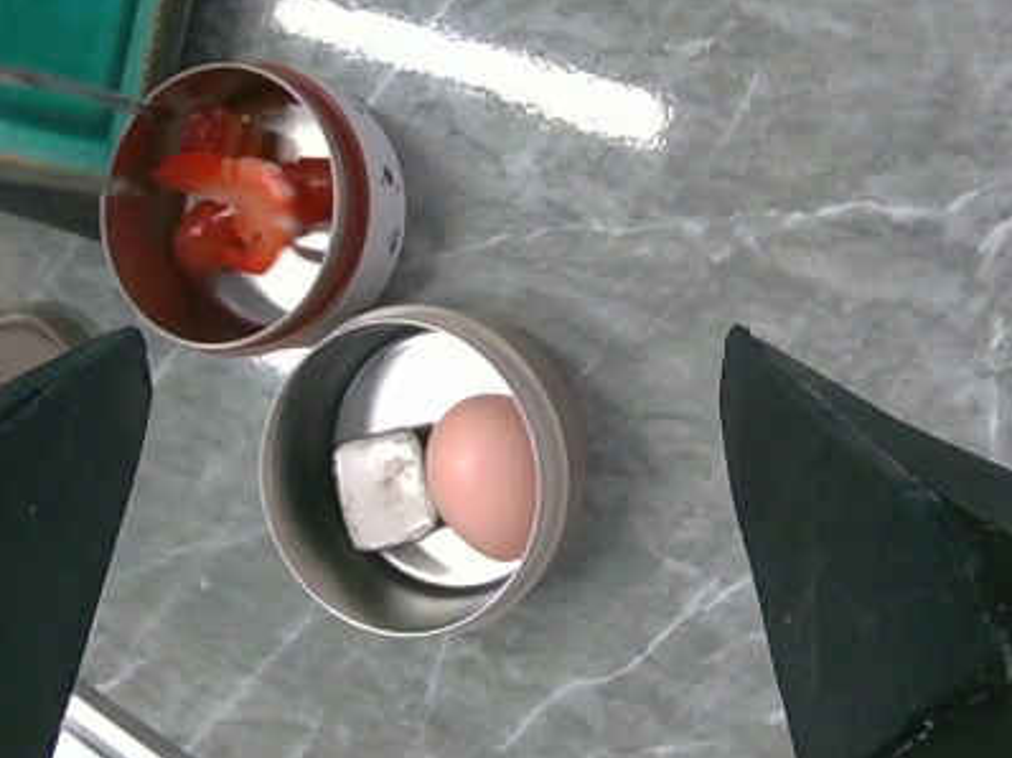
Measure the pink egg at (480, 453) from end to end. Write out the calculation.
Physical size: about 5.5 cm
Edge pixels: (480, 395), (480, 553)
Size in pixels = 553 - 395 = 158 px
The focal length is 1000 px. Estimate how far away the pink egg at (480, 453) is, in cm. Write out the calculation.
Depth = focal length * physical size / size in pixels = 1000 * 5.5 / 158 = 34.8 cm
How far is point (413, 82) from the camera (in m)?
0.413
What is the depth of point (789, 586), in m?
0.116
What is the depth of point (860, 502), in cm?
9.5
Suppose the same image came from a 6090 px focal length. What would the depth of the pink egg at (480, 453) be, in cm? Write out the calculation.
Depth = focal length * physical size / size in pixels = 6090 * 5.5 / 158 = 212.0 cm
